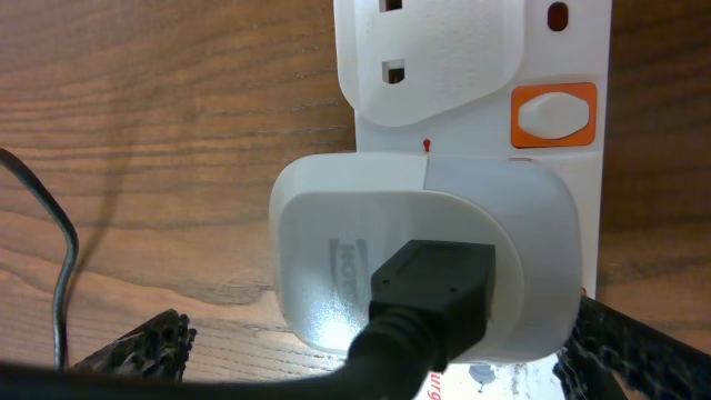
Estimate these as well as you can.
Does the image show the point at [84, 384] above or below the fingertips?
The point at [84, 384] appears below the fingertips in the image.
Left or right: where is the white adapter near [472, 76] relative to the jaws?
Right, that's it.
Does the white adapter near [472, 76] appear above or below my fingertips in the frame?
In the frame, the white adapter near [472, 76] is above the fingertips.
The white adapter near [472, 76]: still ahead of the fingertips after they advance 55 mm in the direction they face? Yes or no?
no
